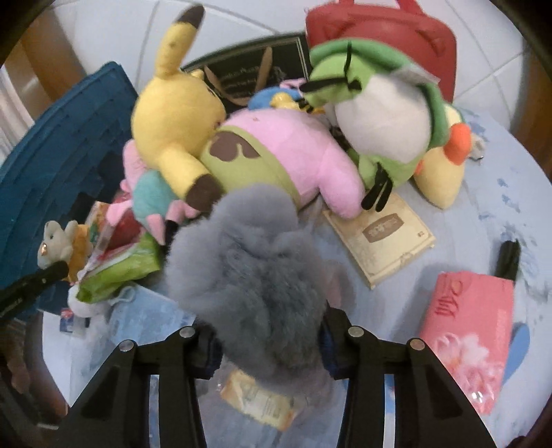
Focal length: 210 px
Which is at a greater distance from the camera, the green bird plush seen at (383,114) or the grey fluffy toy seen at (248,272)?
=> The green bird plush
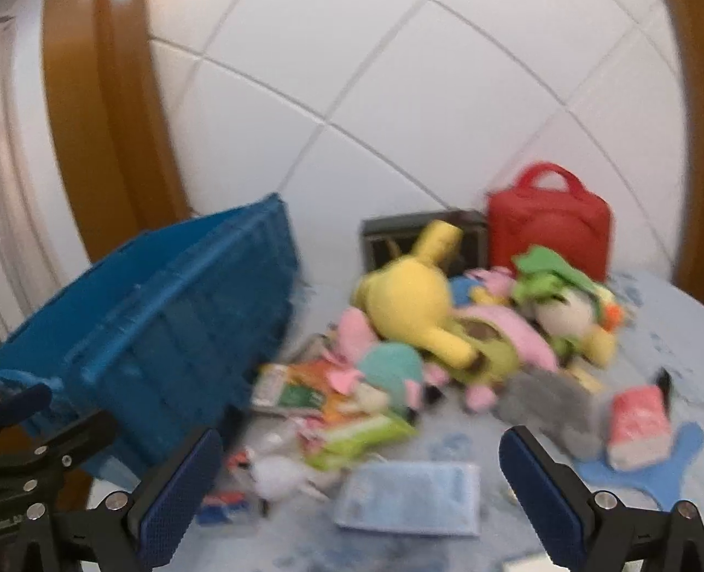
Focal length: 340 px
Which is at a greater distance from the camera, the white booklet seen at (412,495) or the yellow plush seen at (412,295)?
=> The yellow plush
